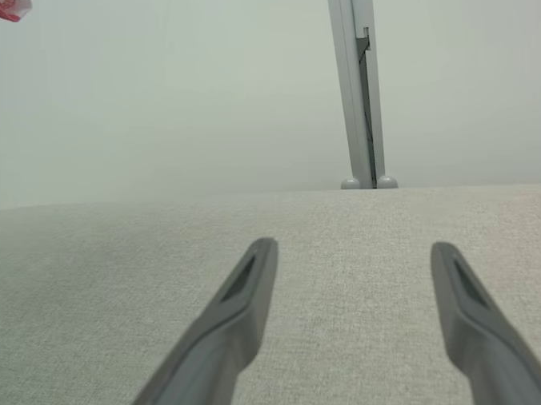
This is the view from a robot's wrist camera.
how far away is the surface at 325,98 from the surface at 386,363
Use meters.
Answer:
0.561 m.
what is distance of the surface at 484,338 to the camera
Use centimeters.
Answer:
6.8 cm.
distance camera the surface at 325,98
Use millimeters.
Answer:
707 mm.
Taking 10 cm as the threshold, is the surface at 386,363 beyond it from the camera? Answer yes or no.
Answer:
Yes.
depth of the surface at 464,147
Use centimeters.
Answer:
66.2 cm.
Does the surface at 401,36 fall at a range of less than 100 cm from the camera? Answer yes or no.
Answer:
Yes.
